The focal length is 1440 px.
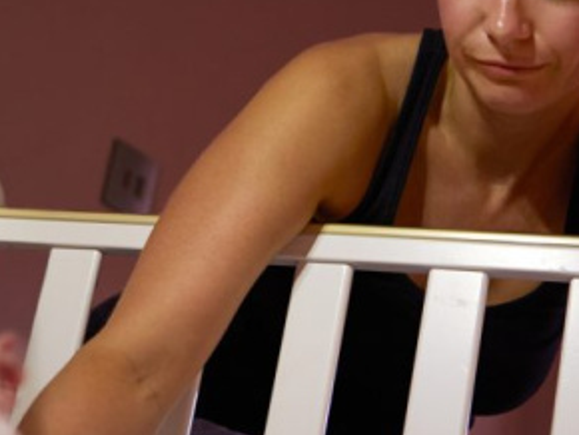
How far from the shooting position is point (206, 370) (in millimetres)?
1341

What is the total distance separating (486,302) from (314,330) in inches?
6.1

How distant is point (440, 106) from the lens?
1254 millimetres

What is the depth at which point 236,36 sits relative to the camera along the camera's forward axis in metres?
2.11

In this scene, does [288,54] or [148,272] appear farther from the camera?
[288,54]

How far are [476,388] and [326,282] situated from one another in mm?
258

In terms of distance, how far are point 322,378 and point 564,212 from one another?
1.00 feet

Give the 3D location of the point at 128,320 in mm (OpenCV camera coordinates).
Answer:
(-109, 70, 984)

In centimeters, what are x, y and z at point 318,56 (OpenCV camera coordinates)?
(2, -13, 116)

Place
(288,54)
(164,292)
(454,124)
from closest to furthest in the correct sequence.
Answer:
1. (164,292)
2. (454,124)
3. (288,54)

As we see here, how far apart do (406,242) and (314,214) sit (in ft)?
0.30

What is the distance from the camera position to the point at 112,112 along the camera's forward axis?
190 centimetres

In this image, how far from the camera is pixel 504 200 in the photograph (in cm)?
128

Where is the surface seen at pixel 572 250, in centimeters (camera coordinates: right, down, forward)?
(22, 3, 110)

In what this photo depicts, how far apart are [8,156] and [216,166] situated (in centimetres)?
74

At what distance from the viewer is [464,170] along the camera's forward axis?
1.27 meters

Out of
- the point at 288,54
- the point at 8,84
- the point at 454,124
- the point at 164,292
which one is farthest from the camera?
the point at 288,54

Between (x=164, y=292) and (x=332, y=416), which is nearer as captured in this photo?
(x=164, y=292)

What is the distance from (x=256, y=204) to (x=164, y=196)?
0.99m

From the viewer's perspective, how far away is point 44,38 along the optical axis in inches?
70.8

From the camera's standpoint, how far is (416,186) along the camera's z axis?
4.14ft

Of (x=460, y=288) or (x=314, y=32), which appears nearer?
(x=460, y=288)

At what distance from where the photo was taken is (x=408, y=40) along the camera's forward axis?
1253 millimetres
